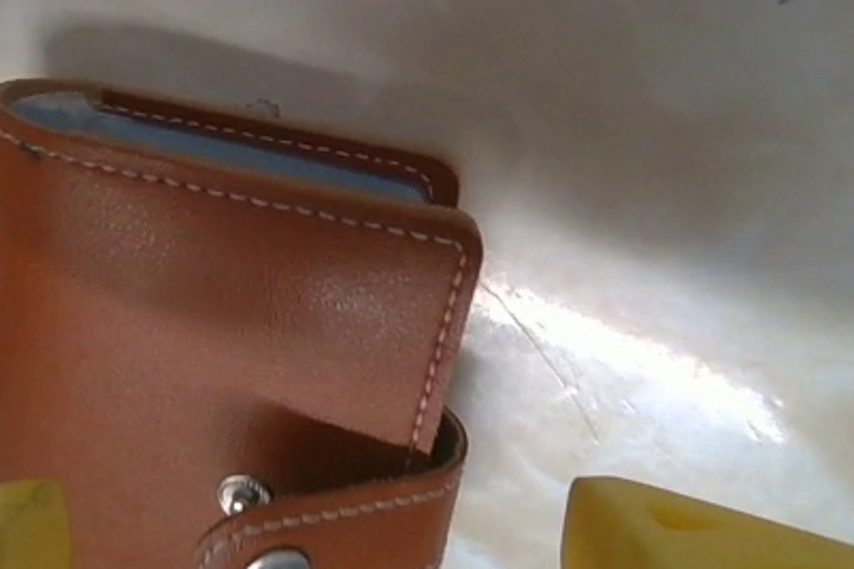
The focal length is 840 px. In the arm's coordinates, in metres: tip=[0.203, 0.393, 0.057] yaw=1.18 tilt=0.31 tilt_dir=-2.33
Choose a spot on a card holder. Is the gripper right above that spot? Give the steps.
Card holder: at (233, 293)
Where the gripper would land: (371, 389)
Gap right in the picture ≈ -0.019 m
Gap up in the picture ≈ 0.014 m
Picture right, in the arm's axes = (cos(yaw), sin(yaw)) = (cos(1.18), sin(1.18)) = (0.381, 0.925)
Picture up, in the arm's axes = (-sin(yaw), cos(yaw)) = (-0.925, 0.381)
Move = gap right × picture right + gap up × picture up = -0.019 × (0.381, 0.925) + 0.014 × (-0.925, 0.381) = (-0.020, -0.012) m
Target = tip + move = (0.203, 0.393) + (-0.020, -0.012) = (0.183, 0.381) m
Length of the move = √((-0.020)² + (-0.012)²) = 0.023 m
Lined up (within 0.02 m)? 0.023 ≥ 0.02, so no
